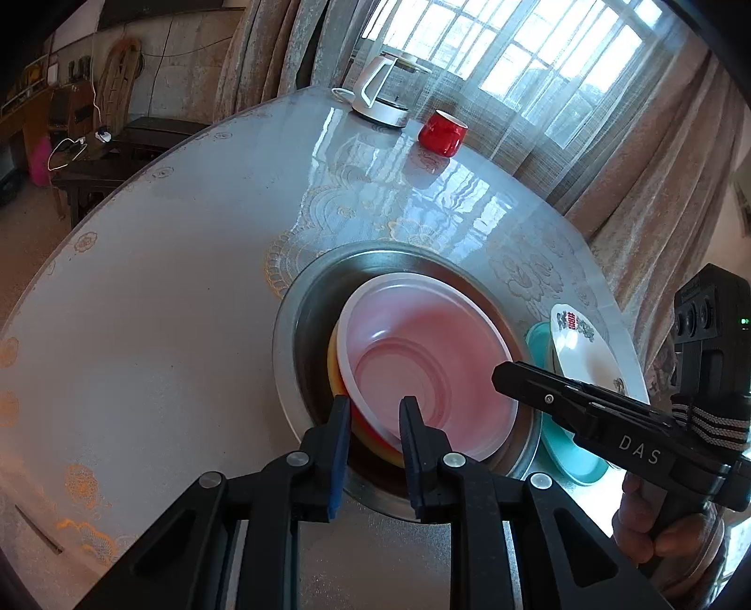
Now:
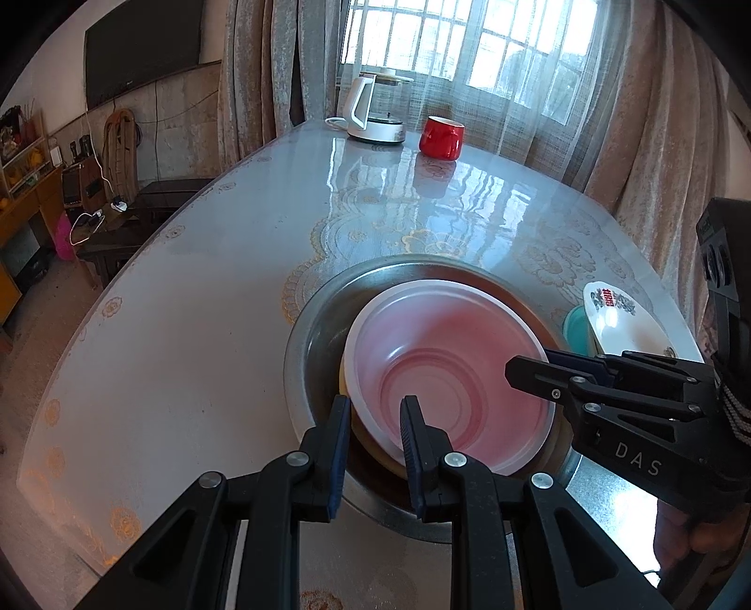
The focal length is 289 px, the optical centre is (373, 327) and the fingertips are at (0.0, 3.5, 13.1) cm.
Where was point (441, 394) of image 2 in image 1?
[409, 383]
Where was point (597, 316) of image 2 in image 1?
[558, 336]
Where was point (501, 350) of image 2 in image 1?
[472, 352]
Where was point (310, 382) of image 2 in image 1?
[297, 357]
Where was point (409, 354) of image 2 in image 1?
[384, 340]
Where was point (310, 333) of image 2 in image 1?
[300, 306]
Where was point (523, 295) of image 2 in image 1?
[500, 305]
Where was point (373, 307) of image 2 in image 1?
[364, 291]
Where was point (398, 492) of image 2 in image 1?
[372, 471]
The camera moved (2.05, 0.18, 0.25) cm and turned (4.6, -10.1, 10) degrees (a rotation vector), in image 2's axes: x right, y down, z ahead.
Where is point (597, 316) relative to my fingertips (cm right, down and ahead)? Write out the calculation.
Match in image 1: (558, 336)
Lens distortion: too large to triangulate
Depth ≈ 21.5 cm
Right of the camera ≈ 21.4 cm
Down from the camera ≈ -1.0 cm
Offset = (right, down, depth) − fingertips = (21.4, -1.0, 21.5) − (0.0, 3.5, 13.1) = (21.4, -4.5, 8.4) cm
Between the fingers? no
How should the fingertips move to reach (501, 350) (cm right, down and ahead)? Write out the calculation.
Match in image 1: (472, 352)
Lens distortion: too large to triangulate
Depth ≈ 17.0 cm
Right of the camera ≈ 8.1 cm
Down from the camera ≈ 1.4 cm
Offset = (right, down, depth) − fingertips = (8.1, 1.4, 17.0) − (0.0, 3.5, 13.1) = (8.1, -2.1, 3.9) cm
Between the fingers? no
